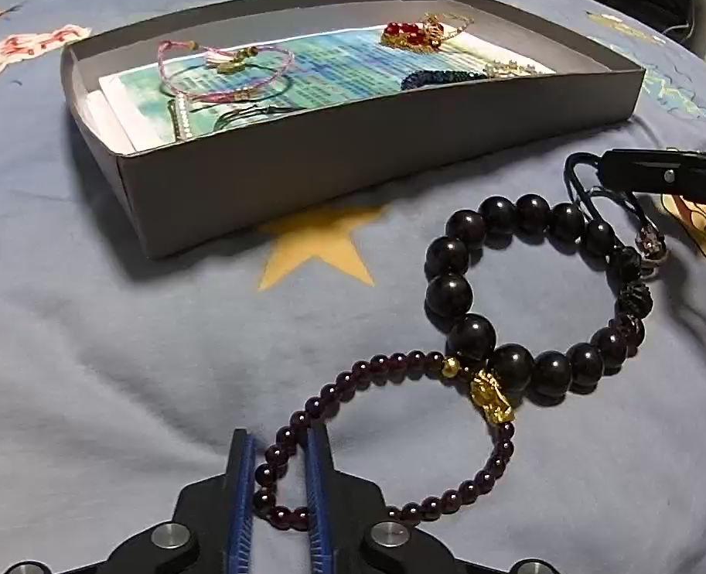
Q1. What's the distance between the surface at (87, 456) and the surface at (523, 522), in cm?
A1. 11.2 cm.

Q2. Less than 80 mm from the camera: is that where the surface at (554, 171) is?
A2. No.

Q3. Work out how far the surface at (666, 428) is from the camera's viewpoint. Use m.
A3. 0.133 m.

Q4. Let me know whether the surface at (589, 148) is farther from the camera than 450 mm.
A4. No.

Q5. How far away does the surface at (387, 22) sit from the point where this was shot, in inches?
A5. 13.0 in.

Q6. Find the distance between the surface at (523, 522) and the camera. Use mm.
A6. 109 mm.

